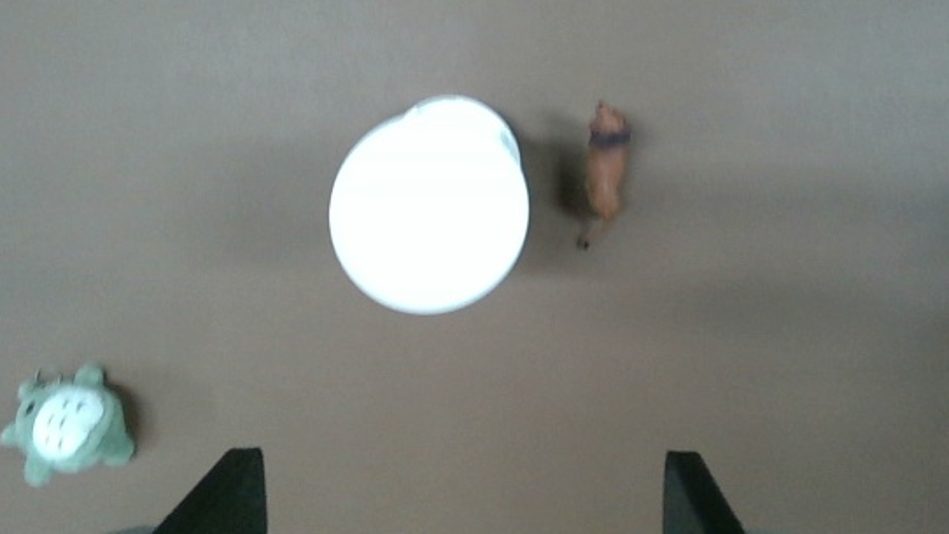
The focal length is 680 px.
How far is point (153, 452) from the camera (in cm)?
66.7
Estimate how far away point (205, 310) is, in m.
0.64
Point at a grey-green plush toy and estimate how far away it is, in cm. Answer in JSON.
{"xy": [69, 428], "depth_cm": 60.1}
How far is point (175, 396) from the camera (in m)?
0.66
